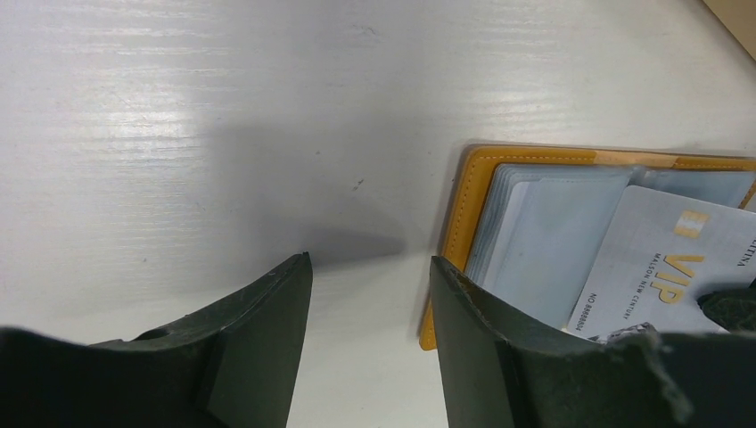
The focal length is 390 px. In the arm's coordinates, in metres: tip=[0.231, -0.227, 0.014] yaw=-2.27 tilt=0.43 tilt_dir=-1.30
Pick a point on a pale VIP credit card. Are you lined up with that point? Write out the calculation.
Pale VIP credit card: at (678, 247)
Going straight down, the gripper lands at: (367, 250)
Error right in the picture ≈ 0.124 m
Error up in the picture ≈ 0.000 m
Picture right, in the arm's axes = (cos(yaw), sin(yaw)) = (cos(-2.27), sin(-2.27)) = (-0.644, -0.765)
Picture up, in the arm's axes = (-sin(yaw), cos(yaw)) = (0.765, -0.644)
Move = error right × picture right + error up × picture up = 0.124 × (-0.644, -0.765) + 0.000 × (0.765, -0.644) = (-0.080, -0.095) m
Target = tip + move = (0.231, -0.227) + (-0.080, -0.095) = (0.151, -0.322) m
Length of the move = √((-0.080)² + (-0.095)²) = 0.124 m
Lined up (within 0.02 m)? 0.124 ≥ 0.02, so no
